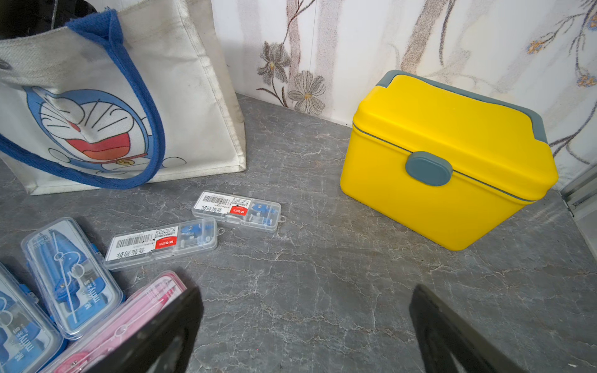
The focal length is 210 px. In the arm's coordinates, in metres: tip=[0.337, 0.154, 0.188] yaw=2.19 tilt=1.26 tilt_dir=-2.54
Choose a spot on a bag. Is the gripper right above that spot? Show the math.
Bag: pixel (194, 97)
Spot straight below the gripper: (295, 362)
Offset right in the picture: about -0.145 m
Offset up in the picture: about 0.233 m
Picture right, in the arm's axes = (cos(yaw), sin(yaw)) = (cos(2.19), sin(2.19)) = (-0.580, 0.814)
Picture up, in the arm's axes = (-sin(yaw), cos(yaw)) = (-0.814, -0.580)
Move = offset right * picture right + offset up * picture up = -0.145 * (-0.580, 0.814) + 0.233 * (-0.814, -0.580) = (-0.106, -0.253) m
Target = tip + move = (0.337, 0.154) + (-0.106, -0.253) = (0.231, -0.099) m
Distance to move = sqrt((-0.106)^2 + (-0.253)^2) = 0.274 m
Lined up (within 0.02 m)? 0.274 >= 0.02, so no
